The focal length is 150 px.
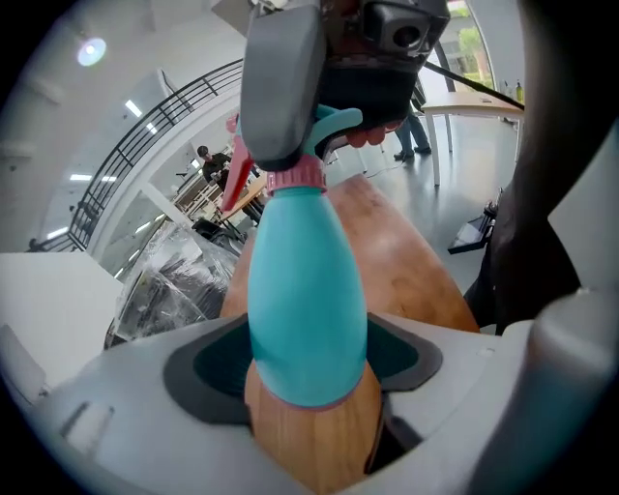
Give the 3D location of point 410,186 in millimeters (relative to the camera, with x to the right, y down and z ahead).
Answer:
(1080, -609, 1320)

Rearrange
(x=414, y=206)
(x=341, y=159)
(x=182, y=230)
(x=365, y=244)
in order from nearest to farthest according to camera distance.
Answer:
(x=365, y=244) → (x=182, y=230) → (x=414, y=206) → (x=341, y=159)

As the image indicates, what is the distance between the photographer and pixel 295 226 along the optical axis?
6.0cm

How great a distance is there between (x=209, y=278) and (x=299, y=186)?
2.183ft

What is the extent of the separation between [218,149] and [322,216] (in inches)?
181.30

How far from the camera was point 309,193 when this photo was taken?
6.4 cm

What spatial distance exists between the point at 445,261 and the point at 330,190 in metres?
0.920

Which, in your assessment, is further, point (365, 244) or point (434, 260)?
point (365, 244)

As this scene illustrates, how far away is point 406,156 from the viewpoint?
1631mm

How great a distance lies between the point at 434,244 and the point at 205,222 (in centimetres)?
198.9

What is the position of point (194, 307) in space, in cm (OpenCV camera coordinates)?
(-38.0, 21.6, 38.8)

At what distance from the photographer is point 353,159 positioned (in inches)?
96.26

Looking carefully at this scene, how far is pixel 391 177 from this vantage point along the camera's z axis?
1.569m

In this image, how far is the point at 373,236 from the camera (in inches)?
11.98

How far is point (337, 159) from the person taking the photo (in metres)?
2.854

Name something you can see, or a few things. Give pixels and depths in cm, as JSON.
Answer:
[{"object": "bottle", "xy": [307, 289], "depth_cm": 5.5}]

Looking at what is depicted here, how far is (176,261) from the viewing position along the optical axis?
1.460 feet

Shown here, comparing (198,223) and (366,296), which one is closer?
(366,296)
